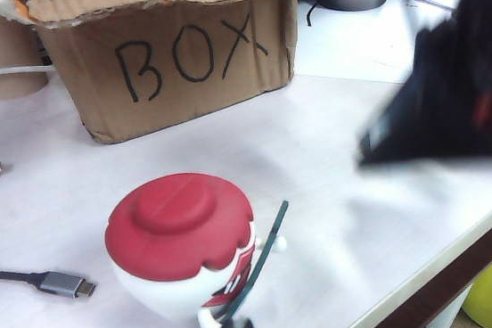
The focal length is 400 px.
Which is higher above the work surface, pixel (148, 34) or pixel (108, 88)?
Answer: pixel (148, 34)
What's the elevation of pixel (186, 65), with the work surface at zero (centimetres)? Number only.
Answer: 4.9
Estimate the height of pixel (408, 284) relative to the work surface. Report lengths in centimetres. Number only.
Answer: 0.0
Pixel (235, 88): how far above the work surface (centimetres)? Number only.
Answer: 1.6
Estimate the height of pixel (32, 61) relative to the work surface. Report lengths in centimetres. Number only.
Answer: 2.8
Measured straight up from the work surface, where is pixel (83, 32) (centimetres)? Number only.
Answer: 9.3
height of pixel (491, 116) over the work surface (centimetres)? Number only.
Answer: 10.3
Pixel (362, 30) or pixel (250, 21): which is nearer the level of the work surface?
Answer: pixel (362, 30)
